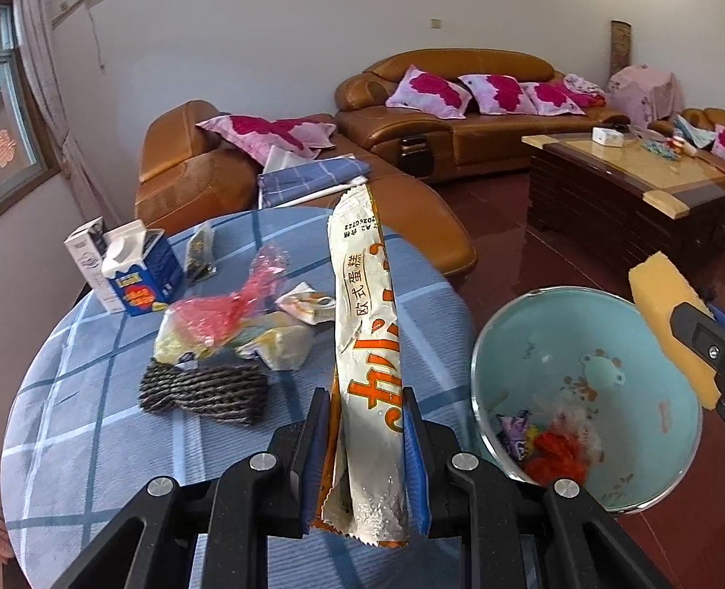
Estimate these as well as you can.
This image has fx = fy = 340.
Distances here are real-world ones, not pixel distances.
The Euclidean distance from the spot at pixel [425, 391] to the spot at pixel [587, 294] measures 20.2 centimetres.
Straight-line distance, the spot at pixel [583, 439] to the table at pixel [85, 448]: 54.3 centimetres.
The estimated depth of the table at pixel [85, 448] from the camera is 22.2 centimetres.
Relative to the camera, the spot at pixel [187, 422] sits at a depth of 23.9 centimetres.
From where the picture was taken, the spot at pixel [583, 439] is about 31.8 centimetres away.
